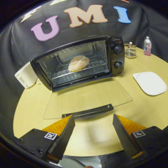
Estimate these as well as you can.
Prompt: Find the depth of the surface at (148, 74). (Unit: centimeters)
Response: ~27.6cm

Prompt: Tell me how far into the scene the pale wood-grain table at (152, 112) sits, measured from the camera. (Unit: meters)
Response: ~0.156m

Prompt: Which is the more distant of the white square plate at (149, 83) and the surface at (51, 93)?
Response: The surface at (51, 93)

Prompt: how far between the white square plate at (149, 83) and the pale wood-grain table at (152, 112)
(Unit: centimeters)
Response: ~14.9cm

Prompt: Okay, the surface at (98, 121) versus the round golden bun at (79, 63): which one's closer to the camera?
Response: The surface at (98, 121)

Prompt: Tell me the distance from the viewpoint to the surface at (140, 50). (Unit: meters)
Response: ~0.526m

